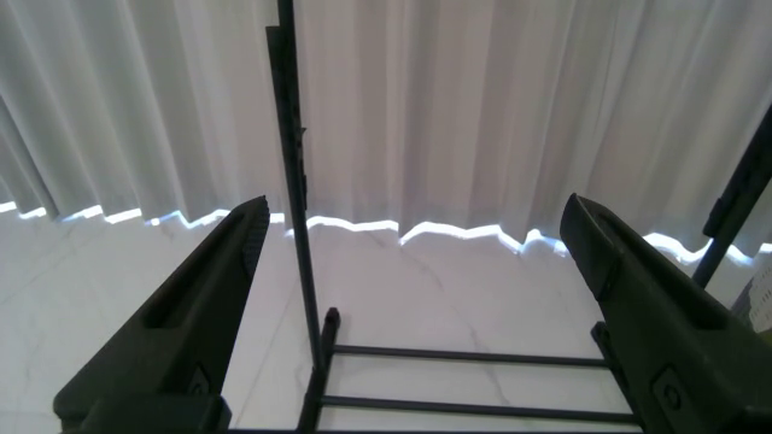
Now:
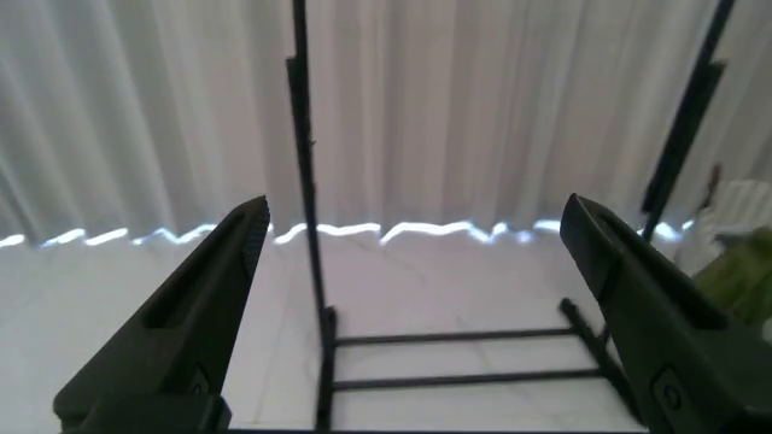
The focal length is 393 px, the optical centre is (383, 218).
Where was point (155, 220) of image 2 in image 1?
[169, 202]
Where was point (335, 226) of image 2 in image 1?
[351, 221]
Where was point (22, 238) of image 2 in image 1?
[44, 211]
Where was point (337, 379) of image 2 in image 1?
[327, 392]
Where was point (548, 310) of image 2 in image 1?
[578, 336]
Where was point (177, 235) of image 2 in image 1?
[189, 220]
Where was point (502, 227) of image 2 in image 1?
[536, 236]
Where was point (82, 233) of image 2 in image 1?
[101, 210]
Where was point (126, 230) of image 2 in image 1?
[140, 211]
